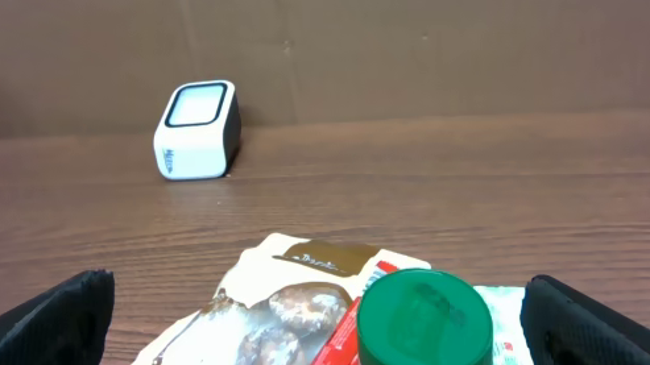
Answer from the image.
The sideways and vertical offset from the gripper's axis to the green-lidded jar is 5 cm to the right and 9 cm down.
